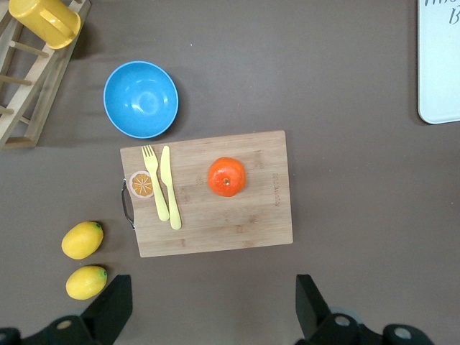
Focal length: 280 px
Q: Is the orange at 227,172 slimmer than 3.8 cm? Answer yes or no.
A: No
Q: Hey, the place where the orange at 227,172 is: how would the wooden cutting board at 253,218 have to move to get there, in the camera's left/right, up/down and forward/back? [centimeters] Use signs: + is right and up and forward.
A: -5.2, +9.4, -7.3
